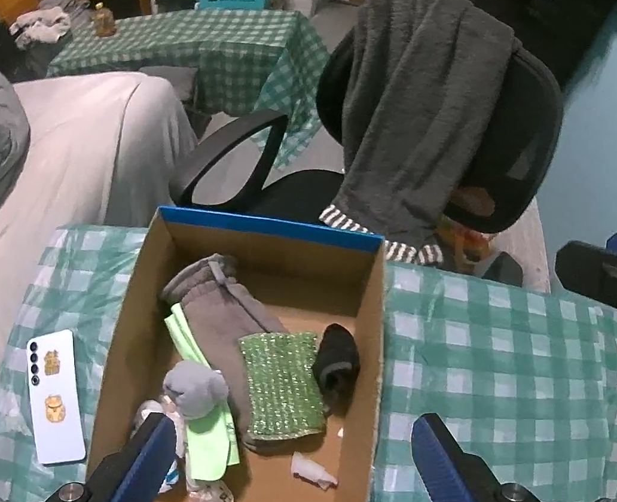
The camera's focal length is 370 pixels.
How far into the scene is pixel [144, 489], counting from the camera (centimeters)?

8.3 cm

How much depth separates pixel [102, 319] from pixel [103, 53] (centimeters)?

91.6 cm

is the camera less than 13 cm away from pixel [188, 404]

No

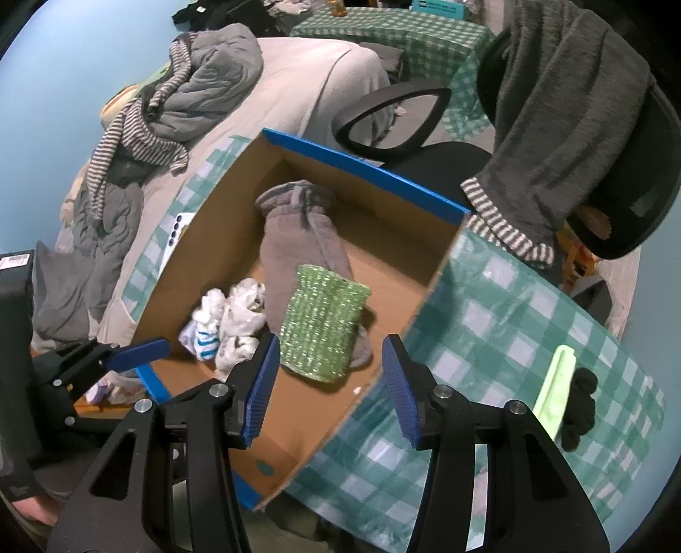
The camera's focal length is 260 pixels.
How far into the scene is pixel [130, 383], counting from the camera (centimeters)?

80.1 cm

How much depth separates pixel [382, 251] from pixel [321, 132] (centimeters)?

57.1 cm

is the camera less than 42 cm away from pixel [215, 286]

Yes

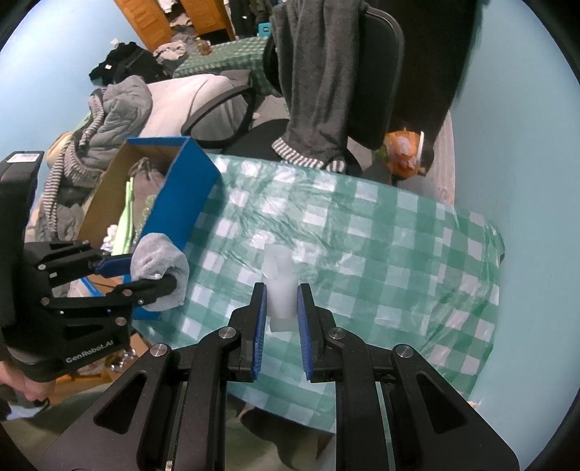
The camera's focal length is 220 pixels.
How far into the scene is pixel [417, 179], counting from the camera (centimeters)?

63.9 cm

is the camera less than 50 cm away from pixel [449, 269]

Yes

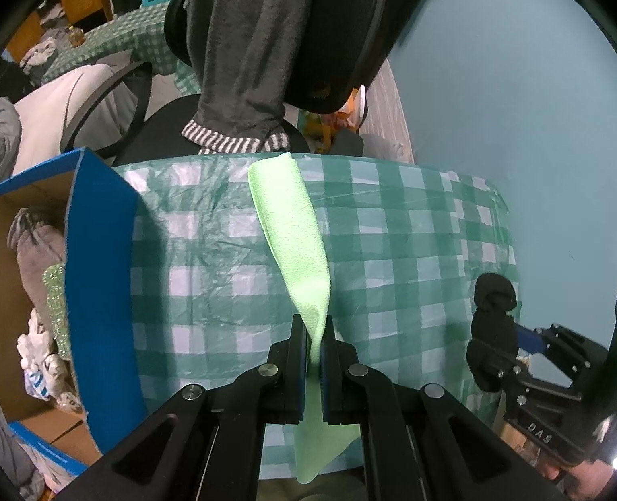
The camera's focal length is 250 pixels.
How far into the scene is pixel [275, 436], counting from the camera (centimeters)?

21.5 cm

is the camera less than 40 cm away from pixel [131, 118]

No

